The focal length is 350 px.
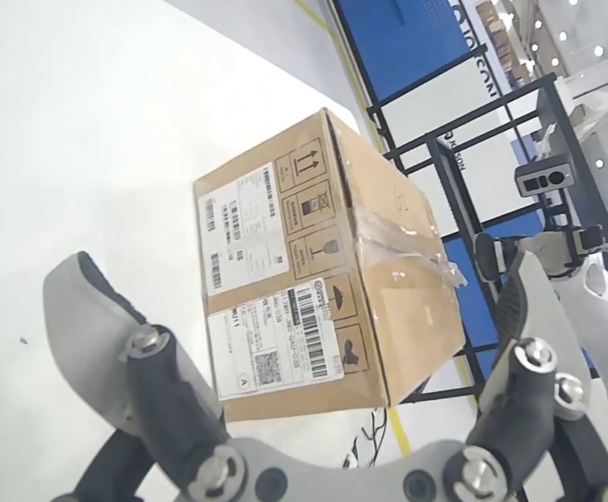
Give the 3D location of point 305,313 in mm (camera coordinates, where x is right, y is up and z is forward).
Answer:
(1, -48, 273)

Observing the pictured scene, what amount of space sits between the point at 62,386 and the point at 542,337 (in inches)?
10.43

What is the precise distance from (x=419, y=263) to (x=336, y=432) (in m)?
0.245

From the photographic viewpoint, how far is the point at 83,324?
81mm

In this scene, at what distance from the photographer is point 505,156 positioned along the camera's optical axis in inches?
108.79

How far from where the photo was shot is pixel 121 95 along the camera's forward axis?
330 millimetres

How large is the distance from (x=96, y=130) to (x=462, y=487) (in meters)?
0.347

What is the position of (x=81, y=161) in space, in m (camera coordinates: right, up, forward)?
(-0.173, 0.070, 0.285)

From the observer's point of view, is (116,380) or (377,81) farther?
(377,81)

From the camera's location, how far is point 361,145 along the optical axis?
333 mm

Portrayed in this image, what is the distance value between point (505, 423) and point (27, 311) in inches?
10.45

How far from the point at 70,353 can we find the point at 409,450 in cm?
212.9

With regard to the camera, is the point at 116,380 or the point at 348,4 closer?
the point at 116,380

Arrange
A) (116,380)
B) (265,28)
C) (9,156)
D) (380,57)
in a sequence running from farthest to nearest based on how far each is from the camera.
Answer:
(380,57), (265,28), (9,156), (116,380)

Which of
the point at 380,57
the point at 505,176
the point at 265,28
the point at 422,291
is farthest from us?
the point at 380,57

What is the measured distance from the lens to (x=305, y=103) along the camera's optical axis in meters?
0.656

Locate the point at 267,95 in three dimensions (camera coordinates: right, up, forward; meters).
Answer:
(-0.058, 0.244, 0.547)

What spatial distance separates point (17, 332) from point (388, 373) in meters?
0.233

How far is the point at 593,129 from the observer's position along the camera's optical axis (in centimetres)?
425.1

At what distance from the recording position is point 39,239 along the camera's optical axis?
0.806 feet

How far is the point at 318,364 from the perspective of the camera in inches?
10.30

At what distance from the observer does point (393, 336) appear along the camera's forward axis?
264 millimetres

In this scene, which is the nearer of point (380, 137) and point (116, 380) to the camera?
point (116, 380)
